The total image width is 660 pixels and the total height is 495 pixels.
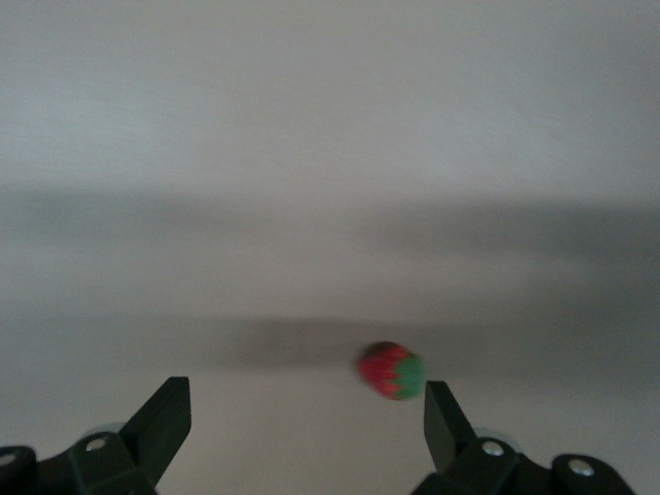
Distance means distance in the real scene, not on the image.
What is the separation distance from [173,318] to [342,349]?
0.104m

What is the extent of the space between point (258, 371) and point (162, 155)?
0.460ft

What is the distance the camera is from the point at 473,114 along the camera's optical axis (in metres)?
0.223

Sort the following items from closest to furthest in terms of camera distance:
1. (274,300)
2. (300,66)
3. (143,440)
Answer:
1. (143,440)
2. (300,66)
3. (274,300)

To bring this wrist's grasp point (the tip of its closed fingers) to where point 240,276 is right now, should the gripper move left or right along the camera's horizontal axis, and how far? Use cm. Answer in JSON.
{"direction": "left", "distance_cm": 4.4}

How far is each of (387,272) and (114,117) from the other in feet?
0.579

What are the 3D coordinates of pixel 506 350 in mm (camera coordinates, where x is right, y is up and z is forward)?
(109, -62, 250)

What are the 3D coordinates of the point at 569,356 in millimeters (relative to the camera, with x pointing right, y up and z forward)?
(150, -66, 252)

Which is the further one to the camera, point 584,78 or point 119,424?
point 119,424

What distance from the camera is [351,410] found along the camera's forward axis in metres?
0.255

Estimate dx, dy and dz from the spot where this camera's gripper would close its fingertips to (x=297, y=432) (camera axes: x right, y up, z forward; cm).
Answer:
(-1.3, -5.5, 9.3)

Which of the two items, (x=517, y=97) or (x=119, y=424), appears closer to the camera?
(x=517, y=97)

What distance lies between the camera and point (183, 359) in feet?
0.806

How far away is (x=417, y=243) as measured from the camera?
9.29 inches

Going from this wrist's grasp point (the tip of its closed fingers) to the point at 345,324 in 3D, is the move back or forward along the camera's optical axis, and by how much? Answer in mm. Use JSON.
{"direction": "forward", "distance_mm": 80}

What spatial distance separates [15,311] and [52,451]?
0.309ft

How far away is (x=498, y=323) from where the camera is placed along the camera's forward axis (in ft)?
0.810

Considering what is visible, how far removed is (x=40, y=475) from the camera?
9.8 cm

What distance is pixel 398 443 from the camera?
0.261 meters

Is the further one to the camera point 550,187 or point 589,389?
point 589,389

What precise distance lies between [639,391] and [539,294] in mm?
99

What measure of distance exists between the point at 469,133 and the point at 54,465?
0.228 m

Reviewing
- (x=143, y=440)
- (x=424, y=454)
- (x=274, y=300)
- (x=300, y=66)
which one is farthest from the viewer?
(x=424, y=454)

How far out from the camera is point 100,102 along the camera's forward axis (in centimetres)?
21.6

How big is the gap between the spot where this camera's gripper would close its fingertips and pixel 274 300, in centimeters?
8.6

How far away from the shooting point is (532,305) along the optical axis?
0.804 feet

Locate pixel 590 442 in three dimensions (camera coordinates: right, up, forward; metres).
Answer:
(0.172, -0.128, 0.265)
